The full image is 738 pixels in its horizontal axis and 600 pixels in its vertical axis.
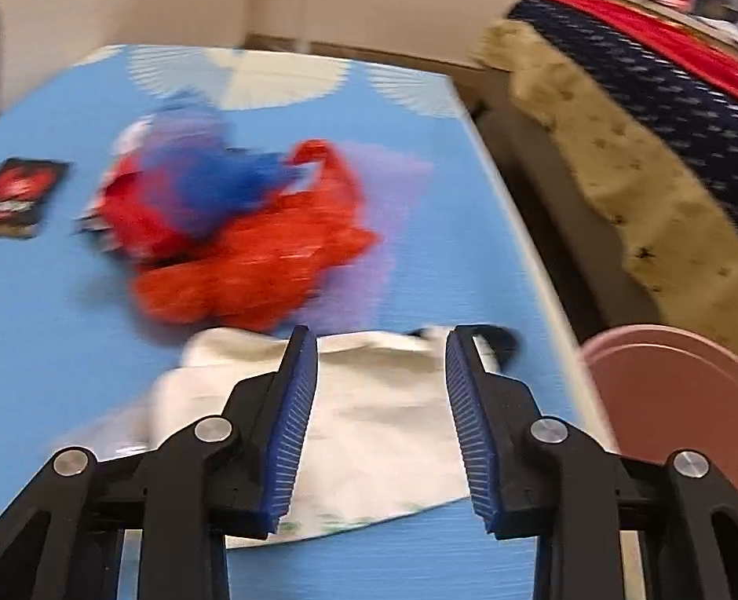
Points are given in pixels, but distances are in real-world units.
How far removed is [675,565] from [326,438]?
153 mm

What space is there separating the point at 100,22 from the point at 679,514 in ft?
2.279

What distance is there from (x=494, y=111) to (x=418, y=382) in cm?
99.5

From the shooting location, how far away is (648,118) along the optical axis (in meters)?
0.497

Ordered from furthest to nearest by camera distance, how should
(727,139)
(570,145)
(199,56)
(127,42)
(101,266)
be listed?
(570,145) > (127,42) > (199,56) > (727,139) > (101,266)

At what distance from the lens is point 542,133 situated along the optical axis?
2.623 ft

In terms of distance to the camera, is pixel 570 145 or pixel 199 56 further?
pixel 570 145

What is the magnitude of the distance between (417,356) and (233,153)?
11.8 cm

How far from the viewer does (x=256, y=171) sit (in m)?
0.209

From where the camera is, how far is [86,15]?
438mm

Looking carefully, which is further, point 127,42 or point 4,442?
point 127,42

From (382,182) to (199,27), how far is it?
89.3 cm

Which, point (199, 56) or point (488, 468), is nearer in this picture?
point (488, 468)

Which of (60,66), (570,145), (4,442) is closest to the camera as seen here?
(4,442)

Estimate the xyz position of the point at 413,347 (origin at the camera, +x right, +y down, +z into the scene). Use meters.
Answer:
(0.019, 0.020, 0.206)

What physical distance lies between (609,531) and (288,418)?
0.060 metres

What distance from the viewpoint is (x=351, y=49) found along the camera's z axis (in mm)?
1425

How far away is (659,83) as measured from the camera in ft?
1.568

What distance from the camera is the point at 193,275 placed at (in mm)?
219

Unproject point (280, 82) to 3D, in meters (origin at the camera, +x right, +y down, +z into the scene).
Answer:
(-0.097, -0.229, 0.475)

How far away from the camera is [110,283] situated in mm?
247

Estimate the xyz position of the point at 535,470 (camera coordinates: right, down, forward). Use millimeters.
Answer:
(26, 29, 73)

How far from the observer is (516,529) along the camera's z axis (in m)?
0.067
